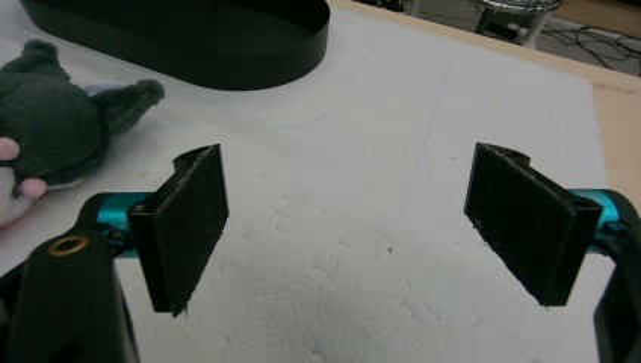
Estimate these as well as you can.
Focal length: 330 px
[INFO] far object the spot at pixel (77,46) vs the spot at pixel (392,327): the spot at pixel (77,46)
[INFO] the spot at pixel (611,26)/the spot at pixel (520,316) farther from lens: the spot at pixel (611,26)
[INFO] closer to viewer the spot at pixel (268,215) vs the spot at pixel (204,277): the spot at pixel (204,277)
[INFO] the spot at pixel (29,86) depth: 15.7 cm
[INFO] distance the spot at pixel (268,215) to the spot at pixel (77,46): 23.9 cm
